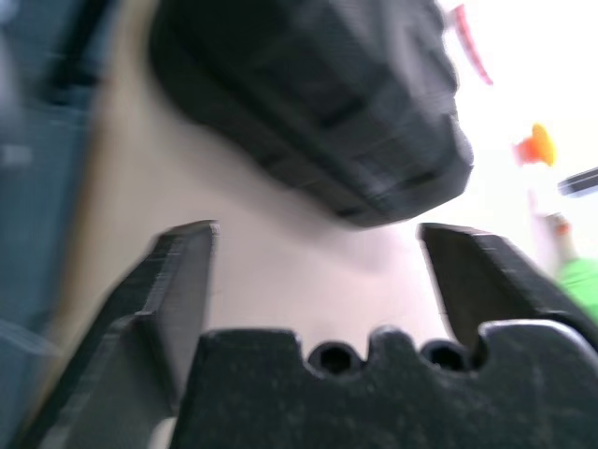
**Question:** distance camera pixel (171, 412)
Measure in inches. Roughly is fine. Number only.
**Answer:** 3

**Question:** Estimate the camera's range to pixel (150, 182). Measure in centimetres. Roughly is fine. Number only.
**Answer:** 12

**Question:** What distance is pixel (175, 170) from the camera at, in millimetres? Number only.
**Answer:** 123

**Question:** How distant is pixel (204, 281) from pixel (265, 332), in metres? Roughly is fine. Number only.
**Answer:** 0.04

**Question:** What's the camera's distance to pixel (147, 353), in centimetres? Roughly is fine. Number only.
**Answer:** 6

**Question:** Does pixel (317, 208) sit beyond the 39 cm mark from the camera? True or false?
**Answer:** false

